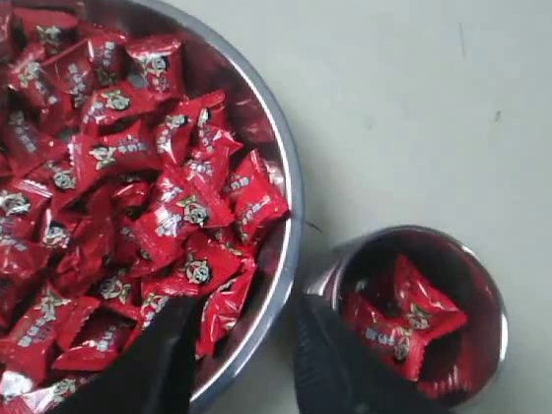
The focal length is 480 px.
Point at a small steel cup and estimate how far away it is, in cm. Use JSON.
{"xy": [447, 263], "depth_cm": 19.7}
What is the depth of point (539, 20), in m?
0.335
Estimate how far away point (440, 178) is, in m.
0.285
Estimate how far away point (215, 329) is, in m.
0.216
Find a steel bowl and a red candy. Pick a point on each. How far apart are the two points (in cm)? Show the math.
Steel bowl: pixel (215, 66), depth ≈ 25.8 cm
Red candy: pixel (156, 54), depth ≈ 26.2 cm
Offset in the image plane ≈ 3.3 cm
Depth offset = 26.2 - 25.8 = 0.4 cm
Distance = sqrt(offset in the image plane^2 + depth offset^2) = sqrt(3.3^2 + 0.4^2) = 3.3 cm
